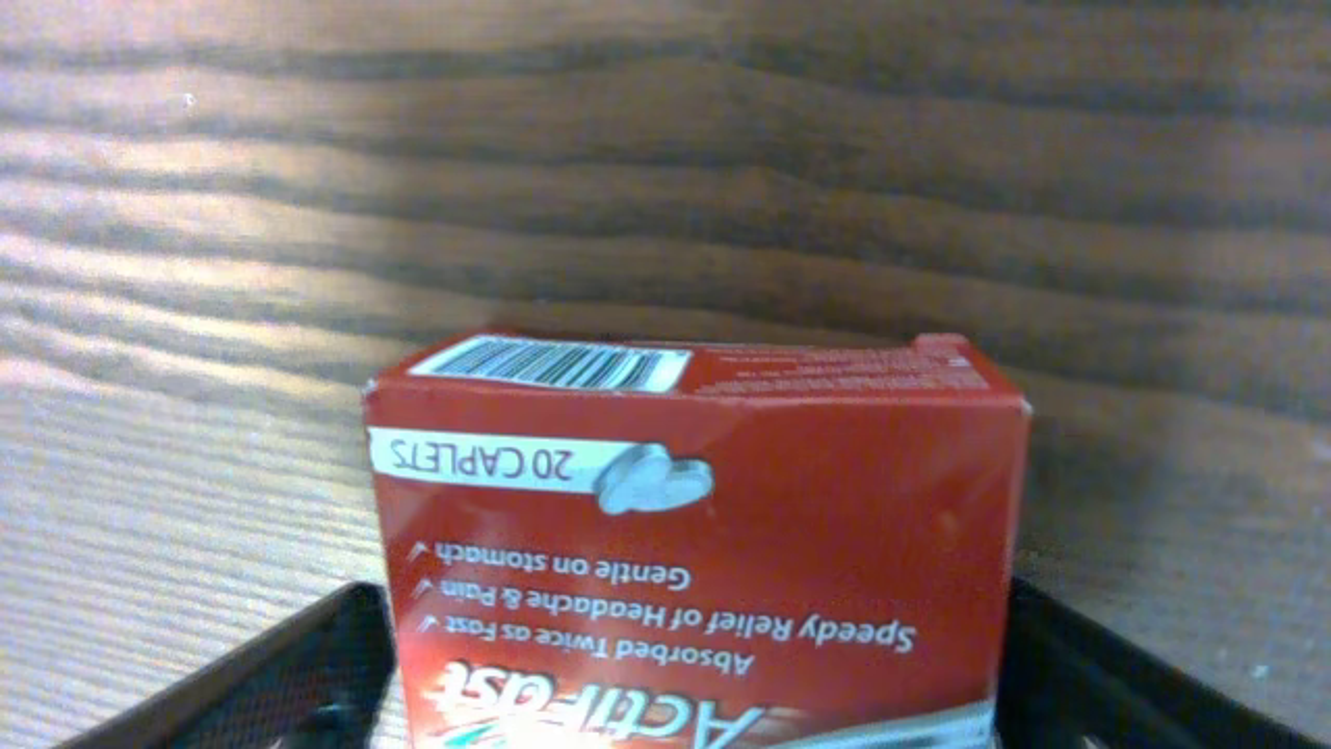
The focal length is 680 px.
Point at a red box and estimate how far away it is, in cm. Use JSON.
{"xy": [699, 523], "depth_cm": 6.8}
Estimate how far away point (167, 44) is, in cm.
10.5
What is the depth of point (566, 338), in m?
0.102
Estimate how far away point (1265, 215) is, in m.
0.080
